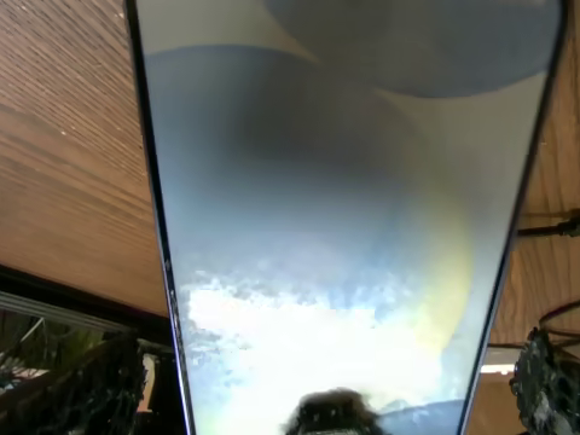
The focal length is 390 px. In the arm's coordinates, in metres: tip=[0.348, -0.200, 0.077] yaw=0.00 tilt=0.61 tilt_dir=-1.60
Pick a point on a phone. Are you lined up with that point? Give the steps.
Phone: pixel (340, 112)
Where the gripper would land if lowered vertically: (342, 97)
Gap right in the picture: about 0.001 m
Gap up in the picture: about 0.050 m (measured parallel to the ground, though from here the point appears below the landing spot)
Picture right, in the arm's axes = (cos(yaw), sin(yaw)) = (cos(0.00), sin(0.00)) = (1.000, 0.000)
Picture up, in the arm's axes = (-sin(yaw), cos(yaw)) = (0.000, 1.000)
Move = gap right * picture right + gap up * picture up = 0.001 * (1.000, 0.000) + 0.050 * (0.000, 1.000) = (0.001, 0.050) m
Goal = tip + move = (0.348, -0.200) + (0.001, 0.050) = (0.349, -0.150) m
Length of the move = sqrt(0.001^2 + 0.050^2) = 0.050 m
Lined up (within 0.02 m)? 0.050 >= 0.02, so no
